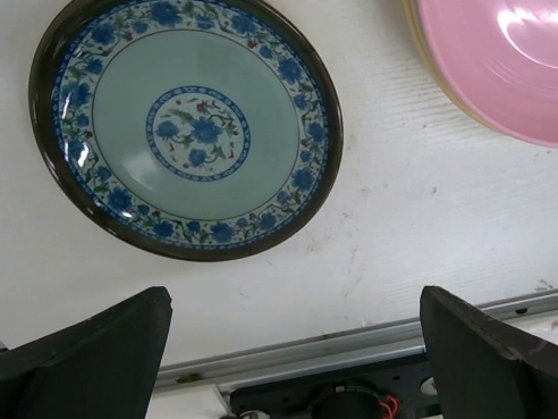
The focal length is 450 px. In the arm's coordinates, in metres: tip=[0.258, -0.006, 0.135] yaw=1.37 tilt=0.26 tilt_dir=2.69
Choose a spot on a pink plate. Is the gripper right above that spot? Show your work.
Pink plate: pixel (554, 53)
Spot straight below the gripper: (284, 153)
Gap right in the image ≈ 0.134 m
Gap up in the image ≈ 0.049 m
Image right, in the arm's axes = (cos(yaw), sin(yaw)) = (cos(1.37), sin(1.37)) = (0.199, 0.980)
Image up, in the arm's axes = (-sin(yaw), cos(yaw)) = (-0.980, 0.199)
Move = gap right * image right + gap up * image up = 0.134 * (0.199, 0.980) + 0.049 * (-0.980, 0.199) = (-0.021, 0.141) m
Goal = tip + move = (0.258, -0.006) + (-0.021, 0.141) = (0.237, 0.135) m
Distance to move = sqrt((-0.021)^2 + 0.141^2) = 0.143 m
Lined up (within 0.02 m)? 0.143 >= 0.02, so no
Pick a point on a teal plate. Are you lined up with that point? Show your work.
Teal plate: pixel (186, 116)
Spot straight below the gripper: (284, 153)
Gap right in the image ≈ -0.049 m
Gap up in the image ≈ 0.022 m
Image right, in the arm's axes = (cos(yaw), sin(yaw)) = (cos(1.37), sin(1.37)) = (0.199, 0.980)
Image up, in the arm's axes = (-sin(yaw), cos(yaw)) = (-0.980, 0.199)
Move = gap right * image right + gap up * image up = -0.049 * (0.199, 0.980) + 0.022 * (-0.980, 0.199) = (-0.031, -0.044) m
Goal = tip + move = (0.258, -0.006) + (-0.031, -0.044) = (0.227, -0.050) m
Distance to move = sqrt((-0.031)^2 + (-0.044)^2) = 0.054 m
Lined up (within 0.02 m)? 0.054 >= 0.02, so no
